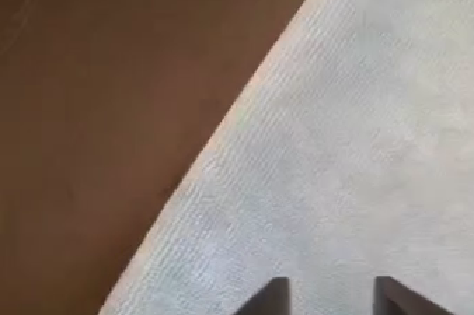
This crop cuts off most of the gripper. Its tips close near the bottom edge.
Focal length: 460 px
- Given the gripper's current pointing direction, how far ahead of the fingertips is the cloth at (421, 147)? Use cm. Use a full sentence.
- The fingertips would come level with the cloth at (421, 147) after a forward move of 8.8 cm.
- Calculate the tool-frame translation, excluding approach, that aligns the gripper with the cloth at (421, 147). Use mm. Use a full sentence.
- The sideways and vertical offset from the gripper's axis to the cloth at (421, 147) is 42 mm to the right and 20 mm up.
